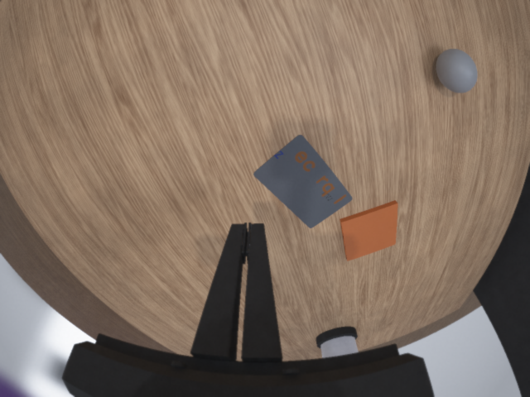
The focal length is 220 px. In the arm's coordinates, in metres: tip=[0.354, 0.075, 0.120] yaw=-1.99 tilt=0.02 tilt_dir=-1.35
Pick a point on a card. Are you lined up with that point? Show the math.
Card: pixel (303, 182)
Going straight down, the gripper lands at: (252, 170)
Gap right in the picture ~ 0.045 m
Gap up in the picture ~ -0.013 m
Picture right, in the arm's axes = (cos(yaw), sin(yaw)) = (cos(-1.99), sin(-1.99)) = (-0.407, -0.913)
Picture up, in the arm's axes = (-sin(yaw), cos(yaw)) = (0.913, -0.407)
Move = gap right * picture right + gap up * picture up = 0.045 * (-0.407, -0.913) + (-0.013) * (0.913, -0.407) = (-0.030, -0.036) m
Goal = tip + move = (0.354, 0.075) + (-0.030, -0.036) = (0.324, 0.039) m
Distance to move = sqrt((-0.030)**2 + (-0.036)**2) = 0.047 m
Lined up (within 0.02 m)? 0.047 >= 0.02, so no
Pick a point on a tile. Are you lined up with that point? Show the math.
Tile: pixel (369, 230)
Going straight down, the gripper lands at: (252, 170)
Gap right in the picture ~ 0.124 m
Gap up in the picture ~ -0.070 m
Picture right, in the arm's axes = (cos(yaw), sin(yaw)) = (cos(-1.99), sin(-1.99)) = (-0.407, -0.913)
Picture up, in the arm's axes = (-sin(yaw), cos(yaw)) = (0.913, -0.407)
Move = gap right * picture right + gap up * picture up = 0.124 * (-0.407, -0.913) + (-0.070) * (0.913, -0.407) = (-0.114, -0.085) m
Goal = tip + move = (0.354, 0.075) + (-0.114, -0.085) = (0.240, -0.010) m
Distance to move = sqrt((-0.114)**2 + (-0.085)**2) = 0.142 m
Lined up (within 0.02 m)? 0.142 >= 0.02, so no
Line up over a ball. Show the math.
Ball: pixel (456, 70)
Going straight down, the gripper lands at: (252, 170)
Gap right in the picture ~ 0.158 m
Gap up in the picture ~ 0.107 m
Picture right, in the arm's axes = (cos(yaw), sin(yaw)) = (cos(-1.99), sin(-1.99)) = (-0.407, -0.913)
Picture up, in the arm's axes = (-sin(yaw), cos(yaw)) = (0.913, -0.407)
Move = gap right * picture right + gap up * picture up = 0.158 * (-0.407, -0.913) + 0.107 * (0.913, -0.407) = (0.033, -0.188) m
Goal = tip + move = (0.354, 0.075) + (0.033, -0.188) = (0.387, -0.113) m
Distance to move = sqrt(0.033**2 + (-0.188)**2) = 0.191 m
Lined up before moving (within 0.02 m)? 0.191 >= 0.02, so no
